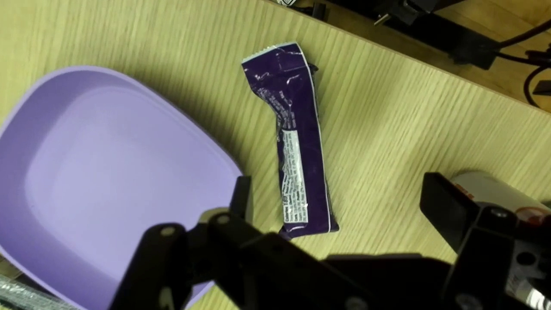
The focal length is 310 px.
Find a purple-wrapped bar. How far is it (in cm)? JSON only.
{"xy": [278, 70], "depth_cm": 20.6}
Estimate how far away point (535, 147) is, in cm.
23.0
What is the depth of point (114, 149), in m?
0.25
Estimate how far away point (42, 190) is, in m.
0.26
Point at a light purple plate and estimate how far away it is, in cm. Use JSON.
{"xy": [113, 167], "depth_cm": 25.0}
